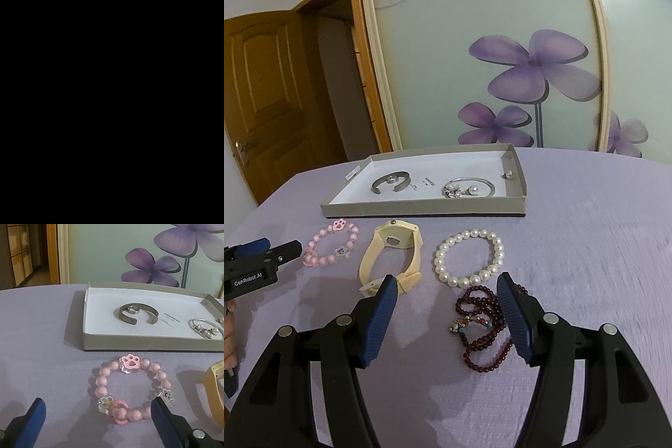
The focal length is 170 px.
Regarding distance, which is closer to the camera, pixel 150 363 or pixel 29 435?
pixel 29 435

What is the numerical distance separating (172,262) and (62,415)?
76.3cm

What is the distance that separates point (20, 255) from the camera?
2.318m

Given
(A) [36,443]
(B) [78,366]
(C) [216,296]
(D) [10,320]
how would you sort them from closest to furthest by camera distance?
(A) [36,443], (B) [78,366], (D) [10,320], (C) [216,296]

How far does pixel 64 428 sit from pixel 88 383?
0.056 meters

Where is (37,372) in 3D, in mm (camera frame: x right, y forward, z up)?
(-84, 177, -40)

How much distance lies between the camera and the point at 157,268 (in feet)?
2.329

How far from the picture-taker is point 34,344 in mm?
216

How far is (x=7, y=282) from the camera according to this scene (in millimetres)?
1991

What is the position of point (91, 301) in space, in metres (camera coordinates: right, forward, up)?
(-0.037, 0.317, 0.066)

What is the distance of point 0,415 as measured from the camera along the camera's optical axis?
0.127 meters

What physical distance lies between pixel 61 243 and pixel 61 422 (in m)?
0.668

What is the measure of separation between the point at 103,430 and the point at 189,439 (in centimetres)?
8.7

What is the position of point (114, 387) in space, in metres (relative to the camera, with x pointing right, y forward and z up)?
(0.003, 0.170, -0.052)

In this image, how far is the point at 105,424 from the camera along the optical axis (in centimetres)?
13.7

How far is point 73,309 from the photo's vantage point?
0.296 metres

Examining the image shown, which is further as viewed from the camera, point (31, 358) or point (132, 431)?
point (31, 358)

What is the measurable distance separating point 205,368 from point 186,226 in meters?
0.682

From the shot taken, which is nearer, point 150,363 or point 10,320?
point 150,363

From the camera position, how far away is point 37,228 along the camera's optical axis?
2.651m

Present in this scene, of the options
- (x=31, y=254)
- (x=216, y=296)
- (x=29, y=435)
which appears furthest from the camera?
(x=31, y=254)

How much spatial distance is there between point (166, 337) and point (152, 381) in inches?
2.32

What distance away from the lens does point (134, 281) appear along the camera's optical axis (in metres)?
0.747
